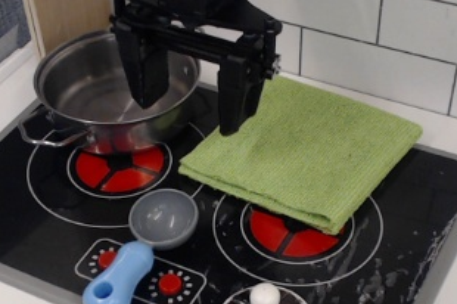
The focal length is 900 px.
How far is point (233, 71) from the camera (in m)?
0.455
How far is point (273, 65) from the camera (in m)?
0.457
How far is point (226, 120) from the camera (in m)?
0.479
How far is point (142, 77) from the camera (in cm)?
49.6
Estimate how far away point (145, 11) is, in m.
0.484
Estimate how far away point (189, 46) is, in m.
0.473
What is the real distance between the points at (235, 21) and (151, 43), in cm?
5.9
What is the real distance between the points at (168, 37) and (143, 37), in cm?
1.4
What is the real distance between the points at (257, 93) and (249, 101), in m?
0.007
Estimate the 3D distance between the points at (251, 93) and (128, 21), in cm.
7.6
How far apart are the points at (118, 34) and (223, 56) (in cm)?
6.0
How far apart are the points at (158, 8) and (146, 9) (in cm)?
2.6
